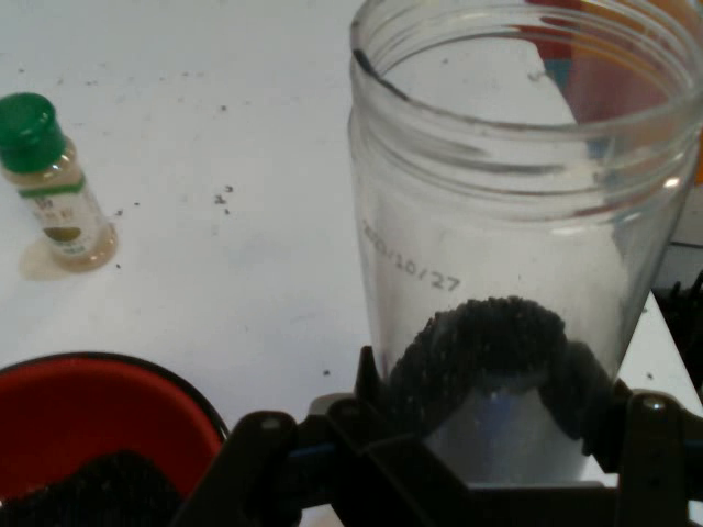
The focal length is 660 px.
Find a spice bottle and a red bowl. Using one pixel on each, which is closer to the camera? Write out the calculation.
Spice bottle: pixel (37, 156), depth ≈ 32.6 cm
Red bowl: pixel (74, 408), depth ≈ 29.0 cm
Depths: 29.0 < 32.6
Answer: red bowl
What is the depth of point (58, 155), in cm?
33.6
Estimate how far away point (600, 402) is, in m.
0.147
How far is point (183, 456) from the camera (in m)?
0.282
